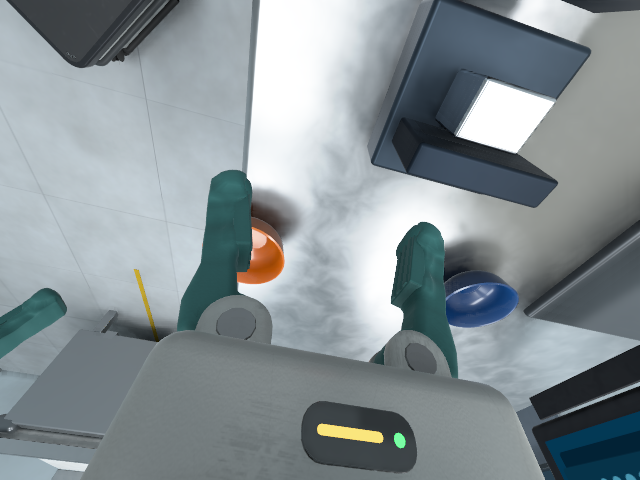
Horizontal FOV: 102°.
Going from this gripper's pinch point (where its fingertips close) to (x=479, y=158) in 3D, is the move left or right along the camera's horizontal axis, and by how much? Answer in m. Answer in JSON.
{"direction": "right", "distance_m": 0.106}

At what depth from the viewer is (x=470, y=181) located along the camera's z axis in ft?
0.617

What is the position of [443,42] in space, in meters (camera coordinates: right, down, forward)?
(0.093, -0.148, 0.194)

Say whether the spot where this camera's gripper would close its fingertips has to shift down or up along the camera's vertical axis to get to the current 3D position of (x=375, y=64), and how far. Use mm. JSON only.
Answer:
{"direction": "up", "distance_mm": 155}

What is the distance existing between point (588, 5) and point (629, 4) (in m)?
0.027

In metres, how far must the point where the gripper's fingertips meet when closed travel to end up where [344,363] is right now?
0.081

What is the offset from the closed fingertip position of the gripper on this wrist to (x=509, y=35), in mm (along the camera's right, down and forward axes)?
(134, -138, 67)

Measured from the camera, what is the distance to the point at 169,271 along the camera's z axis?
161.8 cm

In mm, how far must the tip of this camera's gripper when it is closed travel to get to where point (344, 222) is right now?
243

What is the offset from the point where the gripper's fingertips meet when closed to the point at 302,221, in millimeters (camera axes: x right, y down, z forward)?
(-30, -14, 243)

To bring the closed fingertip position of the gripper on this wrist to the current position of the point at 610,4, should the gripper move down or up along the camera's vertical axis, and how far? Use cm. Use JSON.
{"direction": "up", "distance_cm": 13.0}

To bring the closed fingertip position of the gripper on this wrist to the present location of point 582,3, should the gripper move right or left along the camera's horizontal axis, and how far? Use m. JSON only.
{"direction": "right", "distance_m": 0.166}

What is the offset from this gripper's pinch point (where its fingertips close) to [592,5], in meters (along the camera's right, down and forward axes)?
(0.170, -0.139, 0.043)

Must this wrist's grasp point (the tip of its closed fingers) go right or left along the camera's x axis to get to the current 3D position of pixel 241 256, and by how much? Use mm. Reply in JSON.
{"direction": "left", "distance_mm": 32}

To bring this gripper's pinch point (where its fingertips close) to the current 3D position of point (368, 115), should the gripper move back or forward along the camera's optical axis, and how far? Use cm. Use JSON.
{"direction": "forward", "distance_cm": 15.2}

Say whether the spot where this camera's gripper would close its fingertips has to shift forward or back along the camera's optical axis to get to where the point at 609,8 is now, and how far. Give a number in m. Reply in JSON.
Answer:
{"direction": "forward", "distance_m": 0.039}

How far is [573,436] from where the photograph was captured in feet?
1.467

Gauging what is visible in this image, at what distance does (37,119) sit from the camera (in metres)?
1.065
